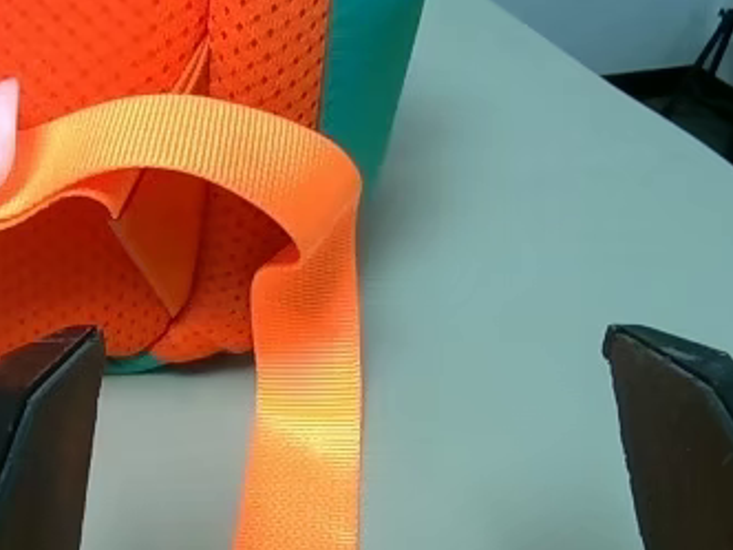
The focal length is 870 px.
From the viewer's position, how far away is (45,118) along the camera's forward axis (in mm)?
167

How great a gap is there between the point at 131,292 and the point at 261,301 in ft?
0.10

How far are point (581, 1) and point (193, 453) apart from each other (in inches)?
74.83

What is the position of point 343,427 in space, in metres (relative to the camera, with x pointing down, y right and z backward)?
(0.035, -0.005, -0.200)

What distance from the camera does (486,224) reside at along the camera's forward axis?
287 mm

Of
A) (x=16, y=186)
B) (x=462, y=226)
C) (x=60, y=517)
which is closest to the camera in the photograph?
(x=60, y=517)

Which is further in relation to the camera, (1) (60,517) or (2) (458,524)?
(2) (458,524)

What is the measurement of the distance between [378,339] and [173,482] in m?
0.07

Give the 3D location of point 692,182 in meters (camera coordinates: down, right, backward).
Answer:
(-0.034, 0.119, -0.330)

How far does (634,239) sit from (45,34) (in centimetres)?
20.1

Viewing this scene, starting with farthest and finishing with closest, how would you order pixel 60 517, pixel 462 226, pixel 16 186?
pixel 462 226 > pixel 16 186 > pixel 60 517

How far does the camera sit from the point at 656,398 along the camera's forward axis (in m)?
0.11

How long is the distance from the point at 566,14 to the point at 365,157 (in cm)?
183.7

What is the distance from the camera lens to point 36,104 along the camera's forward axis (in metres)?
0.17

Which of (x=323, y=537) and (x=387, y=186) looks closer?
(x=323, y=537)

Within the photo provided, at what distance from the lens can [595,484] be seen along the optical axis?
0.21 metres

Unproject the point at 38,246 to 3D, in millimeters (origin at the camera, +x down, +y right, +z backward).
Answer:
(-6, -67, -173)

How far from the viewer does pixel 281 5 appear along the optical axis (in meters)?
0.18

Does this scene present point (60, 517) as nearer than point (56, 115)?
Yes

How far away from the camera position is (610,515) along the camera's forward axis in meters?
0.20

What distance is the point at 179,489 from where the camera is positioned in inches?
7.32

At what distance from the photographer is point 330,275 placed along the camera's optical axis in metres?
0.20

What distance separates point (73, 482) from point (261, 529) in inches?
3.06
